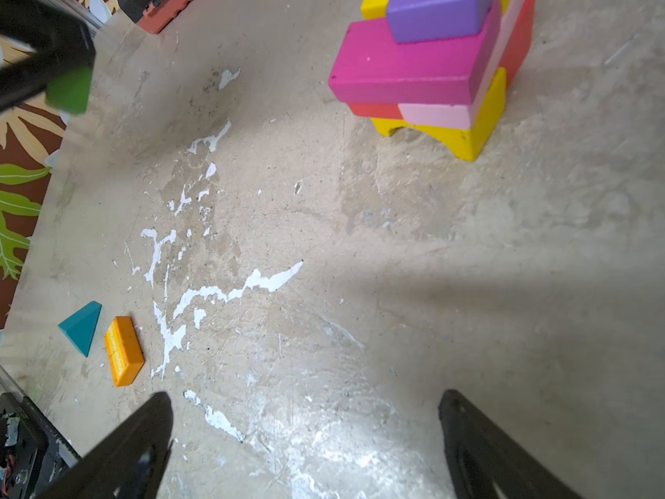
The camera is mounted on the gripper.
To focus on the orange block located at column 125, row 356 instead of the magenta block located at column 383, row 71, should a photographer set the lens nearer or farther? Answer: farther
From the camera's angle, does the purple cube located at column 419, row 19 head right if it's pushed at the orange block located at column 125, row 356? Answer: no
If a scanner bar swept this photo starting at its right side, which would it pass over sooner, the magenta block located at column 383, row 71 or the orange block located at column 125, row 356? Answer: the magenta block
